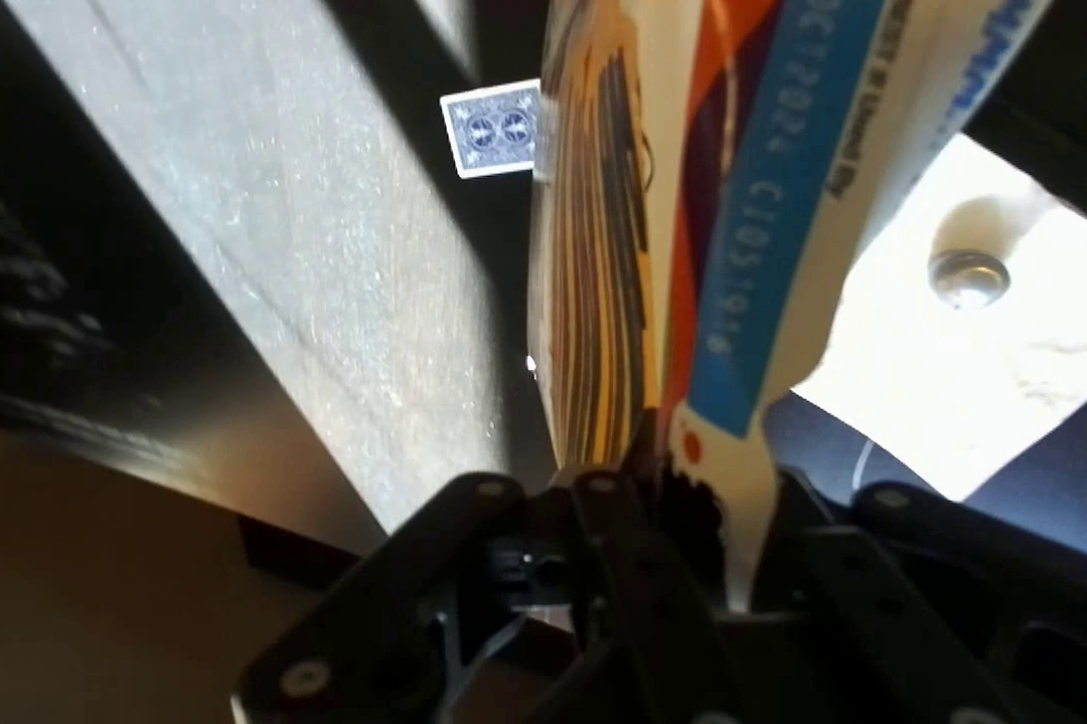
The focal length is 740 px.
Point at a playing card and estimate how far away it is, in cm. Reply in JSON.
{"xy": [488, 114], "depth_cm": 57.3}
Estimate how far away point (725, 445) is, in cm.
11.7
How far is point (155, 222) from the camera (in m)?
0.775
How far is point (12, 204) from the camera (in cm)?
85.5
